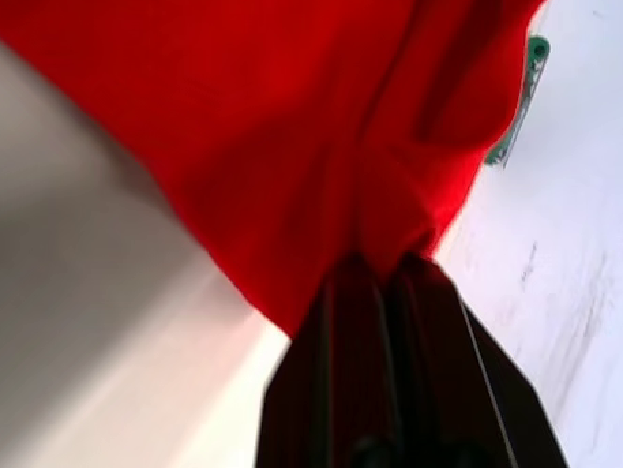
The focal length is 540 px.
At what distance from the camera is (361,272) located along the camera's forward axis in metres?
0.079

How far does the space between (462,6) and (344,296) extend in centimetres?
7.8

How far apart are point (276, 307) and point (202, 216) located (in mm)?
23

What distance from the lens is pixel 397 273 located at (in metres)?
0.079

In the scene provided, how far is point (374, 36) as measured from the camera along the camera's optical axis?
0.112 m

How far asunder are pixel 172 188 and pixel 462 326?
0.169 feet

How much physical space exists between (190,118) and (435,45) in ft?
0.182

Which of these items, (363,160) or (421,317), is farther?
(363,160)

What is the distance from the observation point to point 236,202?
96 millimetres

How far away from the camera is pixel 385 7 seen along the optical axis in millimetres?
115

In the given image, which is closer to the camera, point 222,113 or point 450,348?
point 450,348

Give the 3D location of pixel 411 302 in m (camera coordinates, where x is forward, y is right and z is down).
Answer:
(0.072, 0.013, 0.009)

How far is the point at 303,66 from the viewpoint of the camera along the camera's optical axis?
10.7cm

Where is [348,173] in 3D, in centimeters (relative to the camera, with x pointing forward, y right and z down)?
(9.8, 0.7, -1.1)

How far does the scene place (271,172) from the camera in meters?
0.099

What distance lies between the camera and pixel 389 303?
7.6 centimetres

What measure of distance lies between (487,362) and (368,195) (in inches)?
1.39

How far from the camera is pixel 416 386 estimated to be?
0.211ft

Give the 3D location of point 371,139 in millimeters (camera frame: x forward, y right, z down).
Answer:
(103, 12, -18)

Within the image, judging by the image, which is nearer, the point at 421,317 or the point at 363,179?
the point at 421,317

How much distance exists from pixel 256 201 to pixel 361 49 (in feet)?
0.134
